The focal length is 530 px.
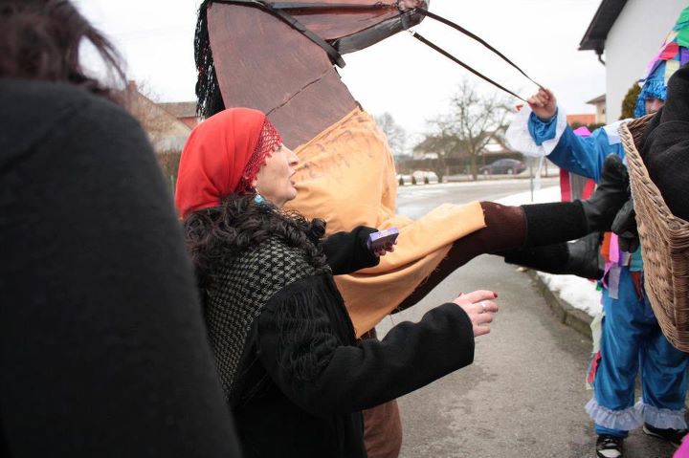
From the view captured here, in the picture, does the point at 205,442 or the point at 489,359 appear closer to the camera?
the point at 205,442

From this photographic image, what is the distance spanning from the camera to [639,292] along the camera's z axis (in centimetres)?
276

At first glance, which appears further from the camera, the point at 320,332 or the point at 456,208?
the point at 456,208

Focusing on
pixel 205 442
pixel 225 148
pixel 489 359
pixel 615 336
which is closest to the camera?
pixel 205 442

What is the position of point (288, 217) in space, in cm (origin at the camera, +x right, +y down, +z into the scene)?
(-14, -3, 138)

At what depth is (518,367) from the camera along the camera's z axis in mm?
4176

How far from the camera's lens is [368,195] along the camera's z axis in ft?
6.50

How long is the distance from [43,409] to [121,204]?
181mm

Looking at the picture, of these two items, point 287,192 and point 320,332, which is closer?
point 320,332

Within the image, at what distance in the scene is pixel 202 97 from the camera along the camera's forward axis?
244 centimetres

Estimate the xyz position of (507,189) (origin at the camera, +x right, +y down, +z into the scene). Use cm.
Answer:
(761, -183, 2483)

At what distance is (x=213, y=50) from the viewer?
2.29 metres

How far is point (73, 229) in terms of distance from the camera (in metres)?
0.45

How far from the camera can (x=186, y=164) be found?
4.82 ft

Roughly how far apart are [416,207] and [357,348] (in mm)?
16856

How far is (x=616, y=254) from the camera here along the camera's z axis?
109 inches

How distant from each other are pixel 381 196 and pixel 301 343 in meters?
1.06

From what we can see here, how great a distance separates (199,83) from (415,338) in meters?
1.79

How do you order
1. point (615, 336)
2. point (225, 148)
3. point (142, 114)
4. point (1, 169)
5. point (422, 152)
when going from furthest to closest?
point (422, 152) → point (615, 336) → point (225, 148) → point (142, 114) → point (1, 169)

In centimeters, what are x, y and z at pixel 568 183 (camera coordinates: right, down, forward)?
(141, -29, 334)

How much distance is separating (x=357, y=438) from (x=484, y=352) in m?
3.45

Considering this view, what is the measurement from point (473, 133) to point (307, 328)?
41.8 m

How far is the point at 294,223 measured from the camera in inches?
53.3
